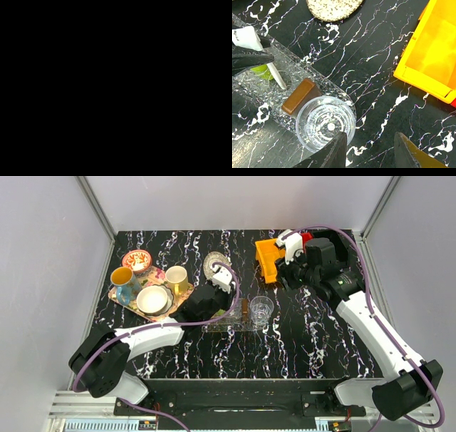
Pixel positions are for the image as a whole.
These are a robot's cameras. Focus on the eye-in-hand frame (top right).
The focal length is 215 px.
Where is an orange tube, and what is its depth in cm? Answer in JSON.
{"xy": [300, 96], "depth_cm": 31.2}
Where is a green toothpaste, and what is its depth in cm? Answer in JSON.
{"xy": [264, 74], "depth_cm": 34.0}
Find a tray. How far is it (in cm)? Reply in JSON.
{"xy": [252, 91], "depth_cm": 37.9}
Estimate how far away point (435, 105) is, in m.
0.424
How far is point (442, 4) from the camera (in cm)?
40.4
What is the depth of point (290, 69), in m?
0.393
